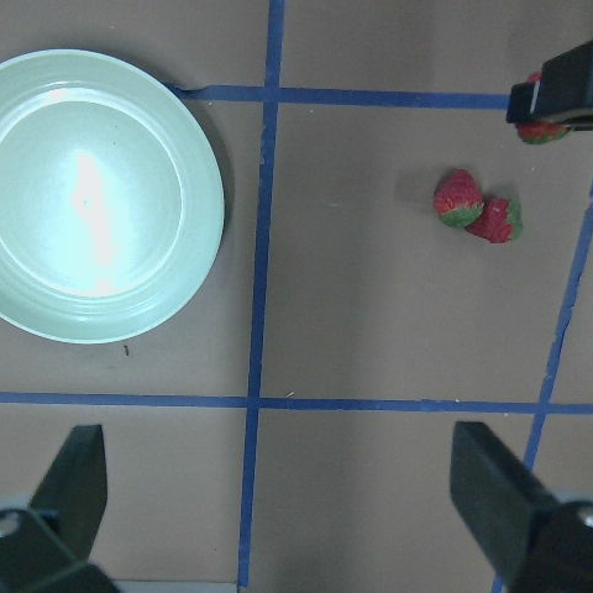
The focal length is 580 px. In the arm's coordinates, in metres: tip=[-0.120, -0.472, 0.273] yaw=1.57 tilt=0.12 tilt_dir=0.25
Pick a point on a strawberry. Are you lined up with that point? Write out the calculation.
Strawberry: pixel (457, 197)
Where the gripper would land: (247, 227)
Offset right in the image ≈ 0.140 m
Offset up in the image ≈ 0.023 m
Image right, in the arm's axes = (cos(yaw), sin(yaw)) = (cos(1.57), sin(1.57)) = (0.001, 1.000)
Image up, in the arm's axes = (-sin(yaw), cos(yaw)) = (-1.000, 0.001)
Move = offset right × image right + offset up × image up = 0.140 × (0.001, 1.000) + 0.023 × (-1.000, 0.001) = (-0.023, 0.140) m
New position = tip + move = (-0.120, -0.472) + (-0.023, 0.140) = (-0.143, -0.332) m
Distance to move = √((-0.023)² + 0.140²) = 0.142 m
Lined up (within 0.02 m)? 0.142 ≥ 0.02, so no
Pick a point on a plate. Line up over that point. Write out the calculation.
Plate: pixel (75, 188)
Where the gripper would land: (247, 227)
Offset right in the image ≈ -0.119 m
Offset up in the image ≈ 0.033 m
Image right, in the arm's axes = (cos(yaw), sin(yaw)) = (cos(1.57), sin(1.57)) = (0.001, 1.000)
Image up, in the arm's axes = (-sin(yaw), cos(yaw)) = (-1.000, 0.001)
Move = offset right × image right + offset up × image up = -0.119 × (0.001, 1.000) + 0.033 × (-1.000, 0.001) = (-0.033, -0.119) m
New position = tip + move = (-0.120, -0.472) + (-0.033, -0.119) = (-0.153, -0.591) m
Distance to move = √((-0.033)² + (-0.119)²) = 0.123 m
Lined up already (within 0.02 m)? 0.123 ≥ 0.02, so no
